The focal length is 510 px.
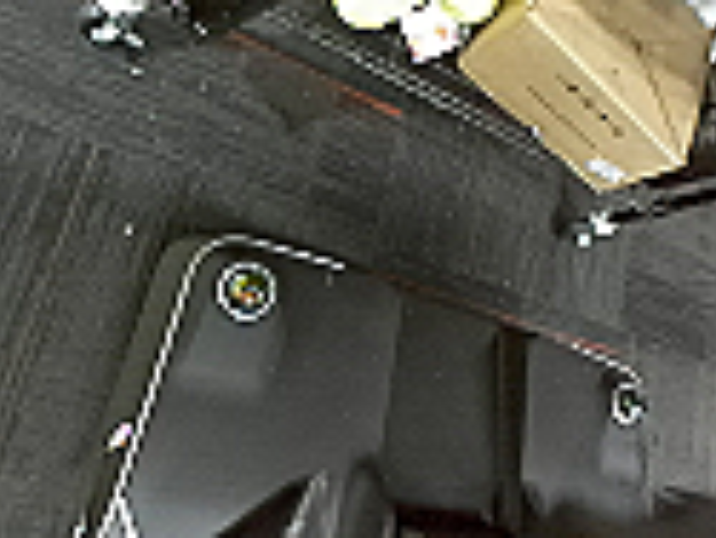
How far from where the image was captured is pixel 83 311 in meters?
0.667

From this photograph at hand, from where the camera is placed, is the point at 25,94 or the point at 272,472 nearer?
the point at 272,472

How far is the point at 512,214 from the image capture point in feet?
3.305

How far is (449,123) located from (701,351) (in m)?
0.868

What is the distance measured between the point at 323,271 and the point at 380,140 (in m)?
0.432

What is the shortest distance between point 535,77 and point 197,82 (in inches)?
18.79

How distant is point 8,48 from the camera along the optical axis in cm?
67.0

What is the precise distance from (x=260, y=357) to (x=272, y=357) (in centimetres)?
1.1

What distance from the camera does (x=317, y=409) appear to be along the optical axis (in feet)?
1.613

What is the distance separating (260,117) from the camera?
0.803 metres

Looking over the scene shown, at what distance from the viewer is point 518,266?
99.8cm

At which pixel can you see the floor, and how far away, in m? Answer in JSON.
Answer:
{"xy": [42, 214], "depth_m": 0.661}

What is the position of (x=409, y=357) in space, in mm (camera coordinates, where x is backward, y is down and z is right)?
(-593, 104, 61)

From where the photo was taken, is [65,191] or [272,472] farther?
[65,191]

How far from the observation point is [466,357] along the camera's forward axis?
63.5 centimetres

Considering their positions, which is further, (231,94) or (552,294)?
(552,294)

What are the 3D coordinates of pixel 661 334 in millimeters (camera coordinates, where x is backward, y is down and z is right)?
(-1154, 154, 712)

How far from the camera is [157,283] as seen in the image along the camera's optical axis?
545mm
